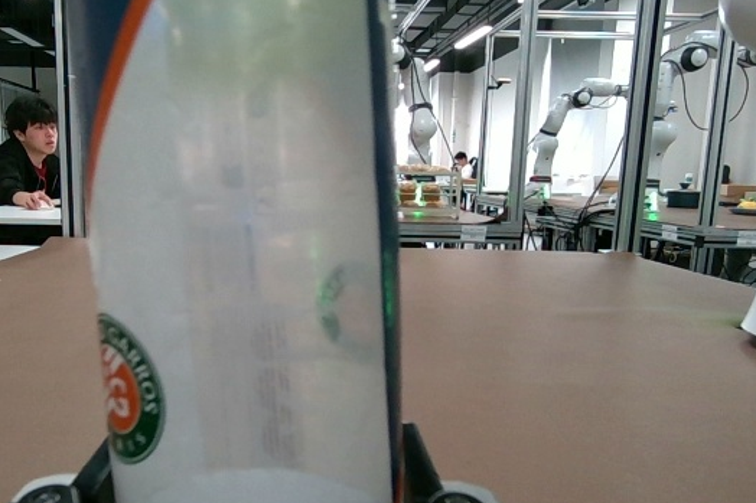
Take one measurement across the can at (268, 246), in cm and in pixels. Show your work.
Real span ≈ 6.1 cm
Endpoints: (91, 249), (397, 245)
Span in pixels = √((397 − 91)² + (249 − 245)²) = 306 px
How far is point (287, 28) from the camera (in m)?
0.096
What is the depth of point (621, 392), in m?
0.417
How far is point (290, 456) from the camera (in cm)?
10.5
